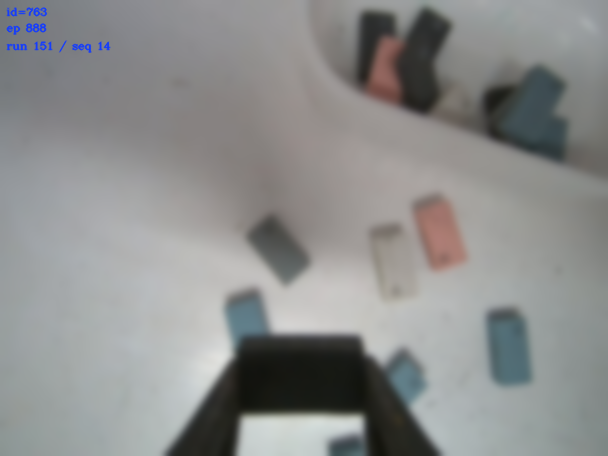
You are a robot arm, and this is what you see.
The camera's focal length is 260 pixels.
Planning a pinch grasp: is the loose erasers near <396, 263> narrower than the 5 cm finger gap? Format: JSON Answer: {"value": true}
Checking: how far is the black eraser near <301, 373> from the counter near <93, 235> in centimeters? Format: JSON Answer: {"value_cm": 18.0}
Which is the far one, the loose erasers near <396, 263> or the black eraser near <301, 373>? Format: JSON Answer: {"value": "loose erasers"}
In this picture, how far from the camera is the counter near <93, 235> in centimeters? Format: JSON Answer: {"value_cm": 18.1}
